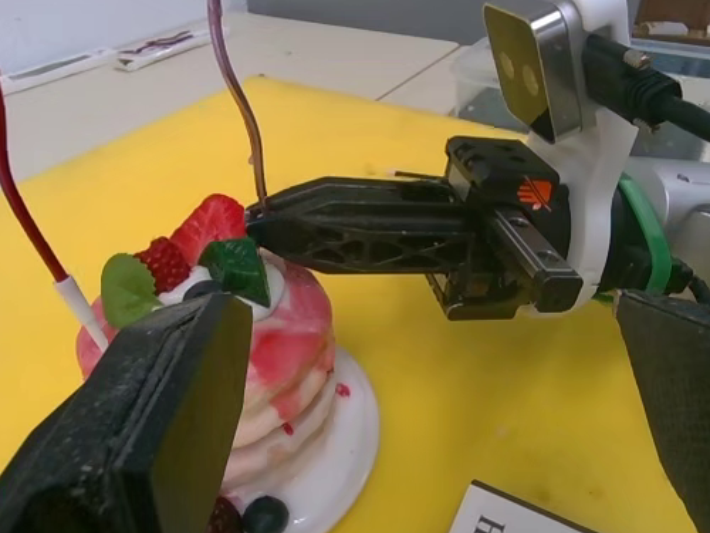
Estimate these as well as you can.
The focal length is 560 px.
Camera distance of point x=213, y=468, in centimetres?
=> 7.9 centimetres
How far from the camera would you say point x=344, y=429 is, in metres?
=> 0.203 metres
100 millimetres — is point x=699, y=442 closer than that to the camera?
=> yes
